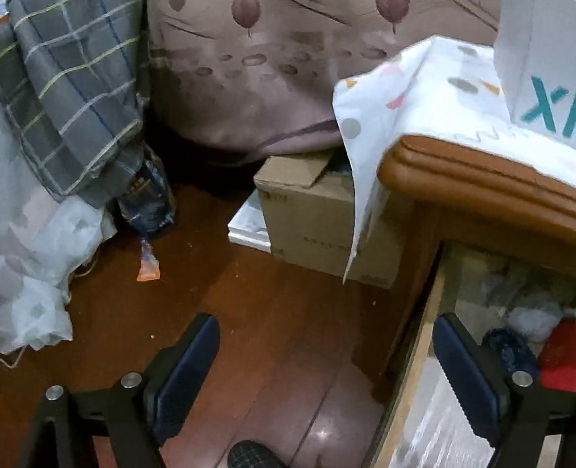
The picture puts the spot at pixel [525, 154] at a depth of 14 cm.
Relative to the camera, the leaf-patterned curtain near [308, 22] sits at a depth of 44 cm.
From where the picture was taken, the dark wooden floor near [249, 293] is about 67 cm away.
The distance from the camera to the cardboard box near [313, 215] is 55 cm.
